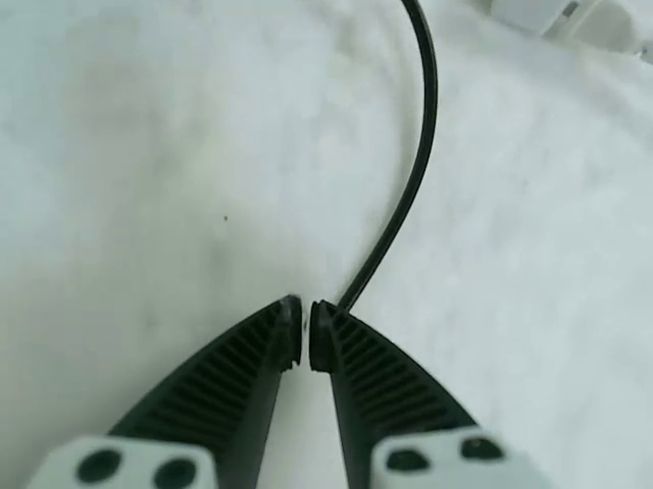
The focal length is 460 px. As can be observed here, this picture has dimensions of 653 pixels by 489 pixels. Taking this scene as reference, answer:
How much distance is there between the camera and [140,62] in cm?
15.9

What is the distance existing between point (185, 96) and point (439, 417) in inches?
4.97

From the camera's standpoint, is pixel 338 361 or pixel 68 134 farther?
pixel 68 134

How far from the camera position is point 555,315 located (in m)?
0.139

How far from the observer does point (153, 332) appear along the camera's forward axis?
145mm

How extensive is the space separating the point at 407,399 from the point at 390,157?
8.2 cm

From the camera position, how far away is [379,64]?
0.501 feet

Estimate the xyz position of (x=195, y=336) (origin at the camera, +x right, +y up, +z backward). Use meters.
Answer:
(-0.039, -0.031, -0.144)

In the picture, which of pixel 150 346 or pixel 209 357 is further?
pixel 150 346

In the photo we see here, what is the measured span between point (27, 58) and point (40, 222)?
0.198 feet

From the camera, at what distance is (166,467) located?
0.071 meters

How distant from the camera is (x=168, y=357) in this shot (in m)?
0.144

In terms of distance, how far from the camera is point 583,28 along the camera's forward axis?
0.150 meters

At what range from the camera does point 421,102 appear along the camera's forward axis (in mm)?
150

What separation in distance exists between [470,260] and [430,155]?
0.036 metres

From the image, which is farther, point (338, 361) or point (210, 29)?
point (210, 29)

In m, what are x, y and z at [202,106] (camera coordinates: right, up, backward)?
(-0.039, 0.044, -0.155)

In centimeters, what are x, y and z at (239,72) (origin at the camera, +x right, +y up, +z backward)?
(-2.7, 5.6, -15.6)

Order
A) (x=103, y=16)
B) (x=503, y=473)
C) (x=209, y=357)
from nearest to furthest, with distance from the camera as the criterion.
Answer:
(x=503, y=473)
(x=209, y=357)
(x=103, y=16)

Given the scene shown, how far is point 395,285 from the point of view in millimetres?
143

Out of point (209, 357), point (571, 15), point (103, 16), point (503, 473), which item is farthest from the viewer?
point (103, 16)

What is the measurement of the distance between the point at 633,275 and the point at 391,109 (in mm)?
89

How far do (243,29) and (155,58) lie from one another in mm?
32
